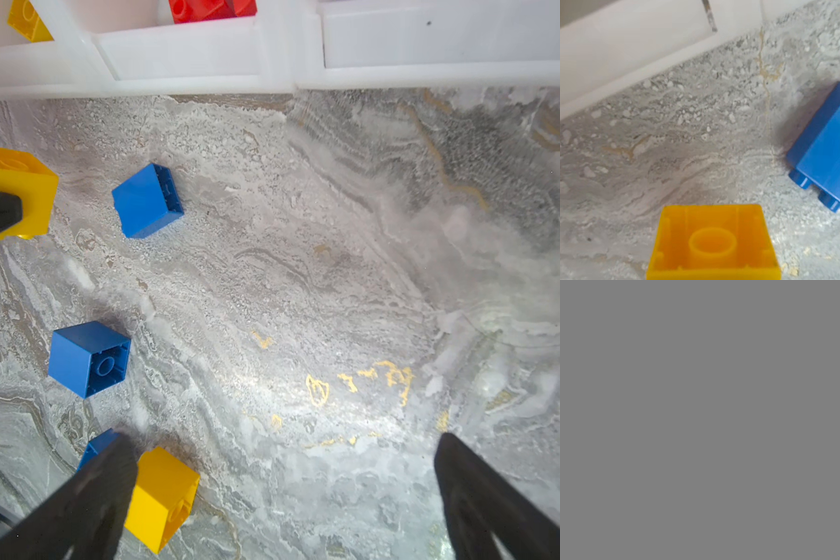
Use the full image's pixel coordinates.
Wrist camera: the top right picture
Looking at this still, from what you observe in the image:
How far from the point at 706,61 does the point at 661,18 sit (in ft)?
0.151

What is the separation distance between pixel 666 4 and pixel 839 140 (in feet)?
0.266

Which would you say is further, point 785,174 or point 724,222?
point 785,174

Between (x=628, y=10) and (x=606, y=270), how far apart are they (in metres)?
0.112

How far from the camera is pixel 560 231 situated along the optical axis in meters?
0.154

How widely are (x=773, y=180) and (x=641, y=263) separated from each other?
6.8cm

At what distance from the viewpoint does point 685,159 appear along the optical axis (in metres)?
0.147

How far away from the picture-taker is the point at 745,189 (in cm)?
14.9

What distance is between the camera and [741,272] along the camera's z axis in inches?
3.15

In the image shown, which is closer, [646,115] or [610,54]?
[610,54]

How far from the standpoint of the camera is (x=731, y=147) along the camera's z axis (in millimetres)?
145

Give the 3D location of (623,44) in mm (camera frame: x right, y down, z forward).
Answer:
(-22, -26, 97)

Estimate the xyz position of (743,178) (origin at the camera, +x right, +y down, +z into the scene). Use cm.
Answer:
(1.9, 1.6, 14.8)

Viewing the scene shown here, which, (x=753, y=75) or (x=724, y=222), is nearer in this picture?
(x=724, y=222)

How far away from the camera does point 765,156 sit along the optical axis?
14.6 centimetres

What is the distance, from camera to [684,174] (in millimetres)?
148

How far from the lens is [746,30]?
104 millimetres
